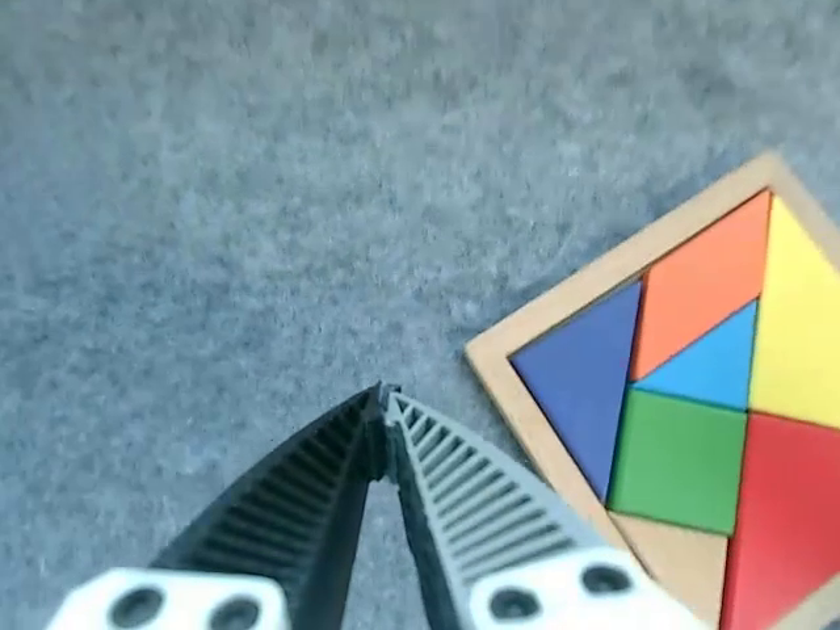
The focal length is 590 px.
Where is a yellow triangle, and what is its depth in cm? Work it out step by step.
Pixel: (794, 383)
Edges: (794, 217), (794, 418)
Span in the image = 418 - 217 = 201 px
Physical span ~ 6.3 cm
Depth = focal length * physical span / span in the image = 590 * 6.3 / 201 = 18.5 cm
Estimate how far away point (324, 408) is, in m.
0.183
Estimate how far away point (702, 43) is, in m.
0.207
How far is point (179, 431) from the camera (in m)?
0.180
